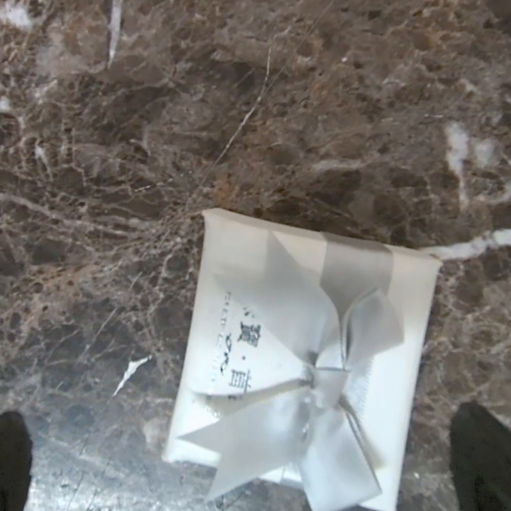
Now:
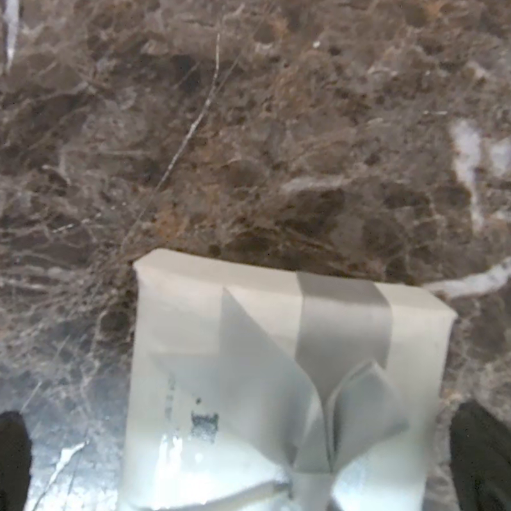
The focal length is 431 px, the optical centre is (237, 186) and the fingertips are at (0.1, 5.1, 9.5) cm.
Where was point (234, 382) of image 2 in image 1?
[274, 299]
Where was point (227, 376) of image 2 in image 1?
[270, 294]
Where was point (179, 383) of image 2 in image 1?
[233, 298]
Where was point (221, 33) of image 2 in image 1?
[272, 47]
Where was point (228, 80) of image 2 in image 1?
[276, 82]
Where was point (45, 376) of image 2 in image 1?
[121, 303]
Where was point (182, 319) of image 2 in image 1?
[238, 252]
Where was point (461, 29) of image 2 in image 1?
[455, 54]
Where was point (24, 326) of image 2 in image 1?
[107, 262]
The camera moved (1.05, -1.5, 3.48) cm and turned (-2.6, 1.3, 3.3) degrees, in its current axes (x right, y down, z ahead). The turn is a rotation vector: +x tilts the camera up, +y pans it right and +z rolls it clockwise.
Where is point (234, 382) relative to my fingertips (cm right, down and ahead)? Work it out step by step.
In image 1: (274, 299)
Lens distortion: small
Without the rotation = (274, 299) rotated by (2.6, -1.3, -3.3) degrees = (270, 276)
Parallax in y = 276 − 382 = -106 px
Pixels from centre = 276 − 186 = 90 px
Depth = (focal length × move down − pixels from centre × move ahead) ÷ parallax = (431 × (-1.5) − 90 × 3.48) ÷ (-106) = (-646.5 − 313.2) ÷ (-106) = -959.7 ÷ (-106) = 9.1 cm
Right of the camera ≈ -0.1 cm
Down from the camera ≈ 3.8 cm
Offset = (right, down, depth) − fingertips = (-0.1, 3.8, 9.1) − (0.1, 5.1, 9.5) = (-0.2, -1.3, -0.4) cm
Is that point where the fingertips would close? maybe
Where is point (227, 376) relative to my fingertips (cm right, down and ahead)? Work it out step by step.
In image 1: (270, 294)
Lens distortion: small
Without the rotation = (270, 294) rotated by (2.6, -1.3, -3.3) degrees = (265, 272)
Parallax in y = 272 − 376 = -104 px
Pixels from centre = 272 − 186 = 86 px
Depth = (focal length × move down − pixels from centre × move ahead) ÷ parallax = (431 × (-1.5) − 86 × 3.48) ÷ (-104) = (-646.5 − 299.28) ÷ (-104) = -945.78 ÷ (-104) = 9.1 cm
Right of the camera ≈ -0.2 cm
Down from the camera ≈ 3.8 cm
Offset = (right, down, depth) − fingertips = (-0.2, 3.8, 9.1) − (0.1, 5.1, 9.5) = (-0.3, -1.3, -0.4) cm
Is that point where the fingertips would close? maybe
